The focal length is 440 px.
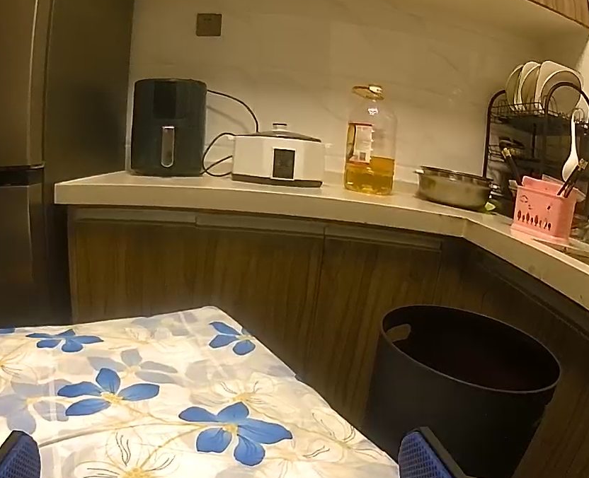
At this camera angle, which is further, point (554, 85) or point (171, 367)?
point (554, 85)

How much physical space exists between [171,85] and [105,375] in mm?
1006

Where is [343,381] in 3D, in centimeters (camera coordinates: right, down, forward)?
(13.2, 35.7, 107.3)

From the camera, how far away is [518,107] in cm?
128.7

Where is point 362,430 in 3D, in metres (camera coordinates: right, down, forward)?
(0.085, 0.218, 0.470)

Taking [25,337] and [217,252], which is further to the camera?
[217,252]

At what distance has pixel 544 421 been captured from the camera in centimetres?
59.6

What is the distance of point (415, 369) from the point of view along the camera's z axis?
387 millimetres

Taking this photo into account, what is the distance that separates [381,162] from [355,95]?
22.4cm

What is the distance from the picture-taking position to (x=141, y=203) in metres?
0.934

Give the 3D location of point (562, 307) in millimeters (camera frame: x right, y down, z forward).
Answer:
(448, 88, 621)

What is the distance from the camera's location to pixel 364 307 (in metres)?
1.034

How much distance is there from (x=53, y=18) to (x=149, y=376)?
83.7 centimetres

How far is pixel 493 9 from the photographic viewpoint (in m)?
1.284

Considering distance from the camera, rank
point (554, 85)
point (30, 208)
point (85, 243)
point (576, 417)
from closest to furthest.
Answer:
point (576, 417) → point (30, 208) → point (85, 243) → point (554, 85)

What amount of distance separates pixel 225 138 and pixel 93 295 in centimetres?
61.8

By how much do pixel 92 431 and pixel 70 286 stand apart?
0.775m

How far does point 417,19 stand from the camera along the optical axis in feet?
4.687

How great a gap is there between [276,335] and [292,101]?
2.698 feet

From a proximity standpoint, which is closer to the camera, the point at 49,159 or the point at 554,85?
the point at 49,159

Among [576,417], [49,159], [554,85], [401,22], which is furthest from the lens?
[401,22]

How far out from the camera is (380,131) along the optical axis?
1.291 metres

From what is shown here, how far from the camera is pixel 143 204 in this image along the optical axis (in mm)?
934
